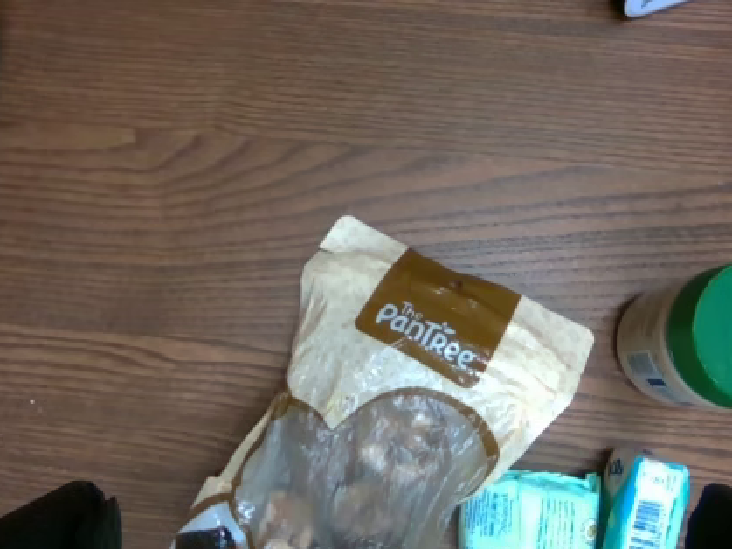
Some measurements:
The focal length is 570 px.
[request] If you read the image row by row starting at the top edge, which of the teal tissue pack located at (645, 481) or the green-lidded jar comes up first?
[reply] the green-lidded jar
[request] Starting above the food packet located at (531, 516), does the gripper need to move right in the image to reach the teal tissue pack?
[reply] yes
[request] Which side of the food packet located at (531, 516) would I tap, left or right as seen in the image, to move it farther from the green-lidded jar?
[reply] right
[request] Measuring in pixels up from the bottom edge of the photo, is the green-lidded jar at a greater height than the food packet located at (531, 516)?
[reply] yes
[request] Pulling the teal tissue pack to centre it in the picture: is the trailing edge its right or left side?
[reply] right
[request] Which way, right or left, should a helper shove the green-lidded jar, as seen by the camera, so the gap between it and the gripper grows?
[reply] right
